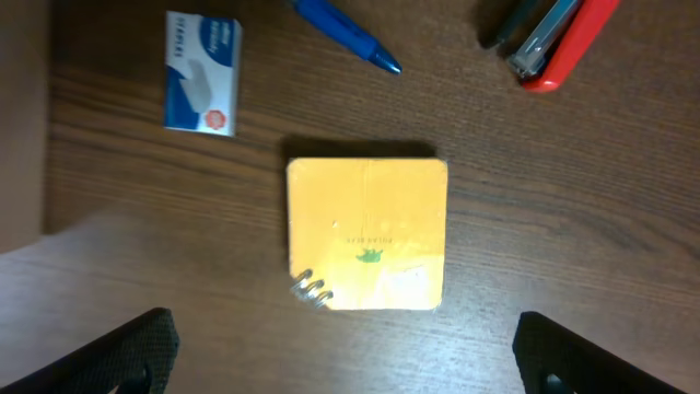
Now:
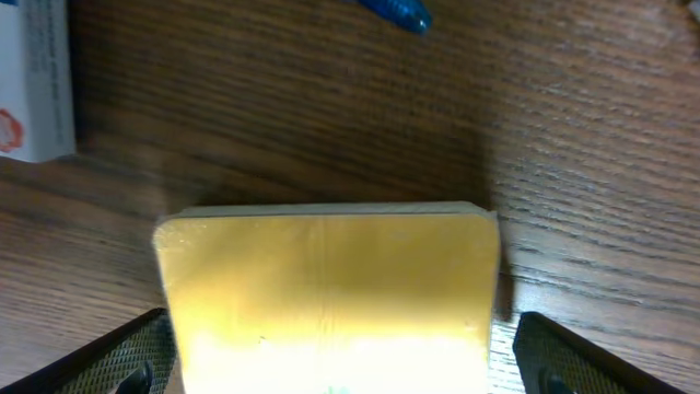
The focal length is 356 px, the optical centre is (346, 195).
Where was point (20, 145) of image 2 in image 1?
[223, 126]
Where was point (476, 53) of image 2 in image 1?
[422, 82]
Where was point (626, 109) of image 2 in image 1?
[490, 106]
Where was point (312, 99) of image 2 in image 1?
[348, 105]
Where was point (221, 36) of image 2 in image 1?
[307, 77]
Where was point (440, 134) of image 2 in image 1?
[408, 119]
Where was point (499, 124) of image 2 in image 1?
[435, 114]
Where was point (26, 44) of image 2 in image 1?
[232, 82]
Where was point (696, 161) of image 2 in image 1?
[525, 128]
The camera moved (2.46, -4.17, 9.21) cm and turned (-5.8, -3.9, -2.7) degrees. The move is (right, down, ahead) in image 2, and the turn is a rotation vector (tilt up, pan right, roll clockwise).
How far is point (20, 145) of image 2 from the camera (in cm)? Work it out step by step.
Match in image 1: (223, 126)
Lens distortion: small
Corrected for the turn = (223, 126) rotated by (5.8, 3.9, 2.7) degrees = (251, 84)
Shift in x = 251 - 20 = 231 px
Pixels from centre = 251 - 346 = -95 px
Depth = (focal length * move right - pixels from centre * move ahead) / shift = (356 * 2.46 - (-95) * 9.21) / 231 = (875.76 - (-874.95)) / 231 = 1750.71 / 231 = 7.6 cm
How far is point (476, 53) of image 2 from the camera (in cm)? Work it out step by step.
Match in image 1: (422, 82)
Lens distortion: small
Corrected for the turn = (422, 82) rotated by (5.8, 3.9, 2.7) degrees = (458, 43)
Shift in x = 458 - 476 = -18 px
Pixels from centre = 458 - 346 = 112 px
Depth = (focal length * move right - pixels from centre * move ahead) / shift = (356 * 2.46 - 112 * 9.21) / (-18) = (875.76 - 1031.52) / (-18) = -155.76 / (-18) = 8.7 cm
